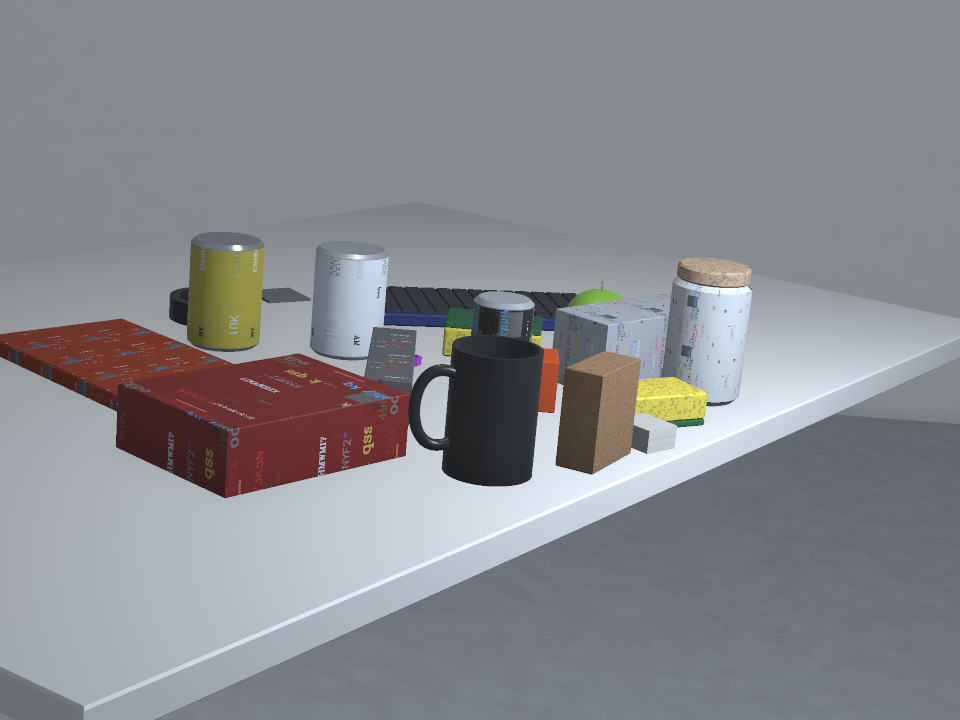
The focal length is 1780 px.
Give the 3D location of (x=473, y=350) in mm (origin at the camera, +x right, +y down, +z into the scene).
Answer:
(-6, -8, 1511)

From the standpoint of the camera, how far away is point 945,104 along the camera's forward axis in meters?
4.853

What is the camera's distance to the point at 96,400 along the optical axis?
1601 millimetres

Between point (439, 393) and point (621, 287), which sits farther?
point (621, 287)

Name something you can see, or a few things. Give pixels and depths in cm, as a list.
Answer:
- box (261, 423): 139.9 cm

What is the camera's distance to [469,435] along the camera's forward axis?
1464 millimetres

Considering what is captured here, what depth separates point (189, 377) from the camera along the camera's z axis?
1504 mm

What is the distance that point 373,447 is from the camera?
58.91 inches

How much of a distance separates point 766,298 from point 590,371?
2.642ft

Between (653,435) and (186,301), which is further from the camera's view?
(186,301)

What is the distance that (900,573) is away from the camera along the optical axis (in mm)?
3899

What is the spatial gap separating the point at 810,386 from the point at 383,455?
0.561m

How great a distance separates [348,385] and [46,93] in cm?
352.5

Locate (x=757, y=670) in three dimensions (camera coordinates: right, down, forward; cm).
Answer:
(52.1, 58.3, 334.2)

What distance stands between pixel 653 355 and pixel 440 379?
0.711ft

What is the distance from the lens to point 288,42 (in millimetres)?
4777

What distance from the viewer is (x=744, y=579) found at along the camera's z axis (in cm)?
378.4

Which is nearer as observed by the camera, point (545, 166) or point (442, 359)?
point (442, 359)
